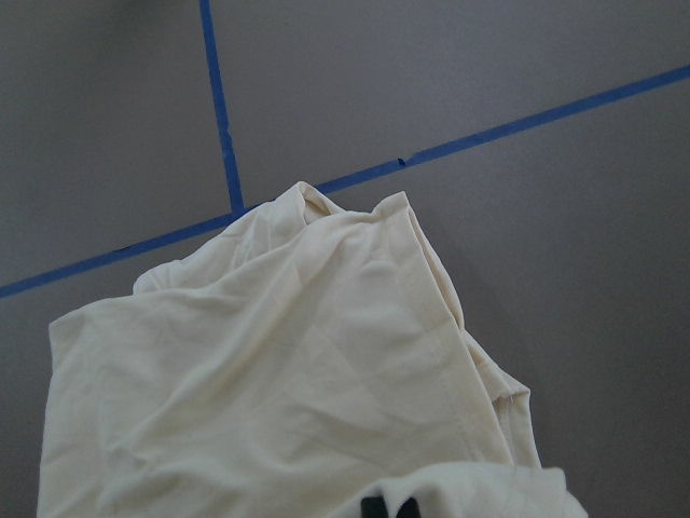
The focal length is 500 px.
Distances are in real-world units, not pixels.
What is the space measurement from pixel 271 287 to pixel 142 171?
0.179 meters

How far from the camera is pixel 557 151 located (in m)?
0.351

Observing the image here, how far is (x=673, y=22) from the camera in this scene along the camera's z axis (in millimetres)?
383

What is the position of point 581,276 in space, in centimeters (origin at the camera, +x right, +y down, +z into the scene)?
(14.5, 1.2, 30.7)

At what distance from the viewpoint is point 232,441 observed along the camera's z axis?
29.0cm

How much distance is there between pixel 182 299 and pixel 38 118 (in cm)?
28.0

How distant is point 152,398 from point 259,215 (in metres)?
0.144

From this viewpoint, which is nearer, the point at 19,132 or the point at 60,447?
the point at 60,447

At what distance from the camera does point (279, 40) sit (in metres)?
0.462

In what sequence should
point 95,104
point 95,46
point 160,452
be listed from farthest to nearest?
1. point 95,46
2. point 95,104
3. point 160,452

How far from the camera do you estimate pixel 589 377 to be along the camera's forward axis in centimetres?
28.0

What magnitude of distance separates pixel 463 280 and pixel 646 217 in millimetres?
122

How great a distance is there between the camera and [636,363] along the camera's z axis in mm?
279

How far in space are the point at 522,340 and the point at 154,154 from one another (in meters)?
0.328

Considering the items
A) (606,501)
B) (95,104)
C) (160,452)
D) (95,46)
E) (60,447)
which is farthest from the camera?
(95,46)

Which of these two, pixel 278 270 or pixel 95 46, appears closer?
pixel 278 270

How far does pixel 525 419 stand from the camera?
10.53 inches

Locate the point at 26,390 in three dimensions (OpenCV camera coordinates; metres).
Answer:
(-0.222, 0.092, 0.345)

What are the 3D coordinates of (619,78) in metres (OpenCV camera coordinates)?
(0.203, -0.133, 0.369)

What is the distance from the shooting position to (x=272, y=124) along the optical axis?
416 millimetres

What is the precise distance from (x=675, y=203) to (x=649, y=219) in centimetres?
2.1

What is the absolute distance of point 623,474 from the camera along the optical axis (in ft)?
0.840

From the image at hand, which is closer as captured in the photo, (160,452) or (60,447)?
(160,452)
